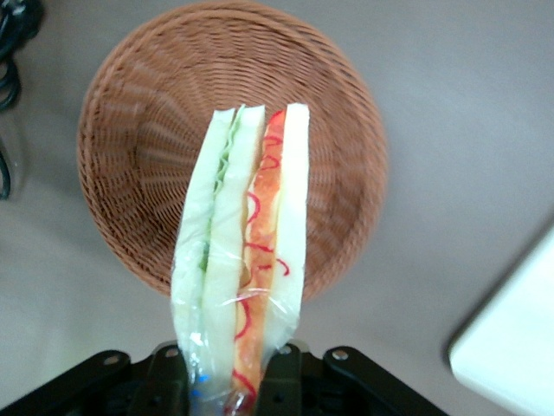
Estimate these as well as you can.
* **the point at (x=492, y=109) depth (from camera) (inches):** 12.8
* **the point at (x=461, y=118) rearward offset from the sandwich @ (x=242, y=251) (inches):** 8.2
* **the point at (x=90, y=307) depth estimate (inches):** 17.1
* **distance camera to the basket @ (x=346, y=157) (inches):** 12.7
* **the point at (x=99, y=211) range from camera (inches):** 13.2
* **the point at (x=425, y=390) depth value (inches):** 16.5
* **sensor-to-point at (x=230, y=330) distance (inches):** 4.3
